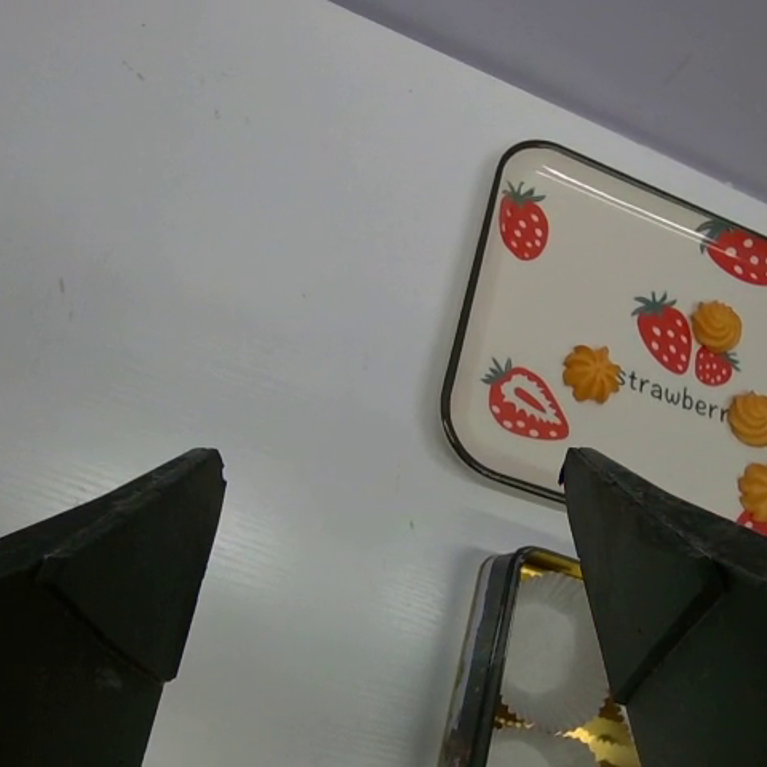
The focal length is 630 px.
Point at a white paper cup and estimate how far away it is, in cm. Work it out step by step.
Location: (556, 679)
Endpoints: (548, 731), (570, 579)
Apparent span = sqrt((570 - 548)**2 + (731 - 579)**2) = 154 px
Actual span ~ 7.9 cm
Distance from the camera = focal length * actual span / apparent span = 630 * 7.9 / 154 = 32.3 cm
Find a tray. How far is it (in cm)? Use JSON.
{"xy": [588, 254], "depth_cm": 46.0}
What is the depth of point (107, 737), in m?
0.094
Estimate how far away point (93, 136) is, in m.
0.387
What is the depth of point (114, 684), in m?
0.096
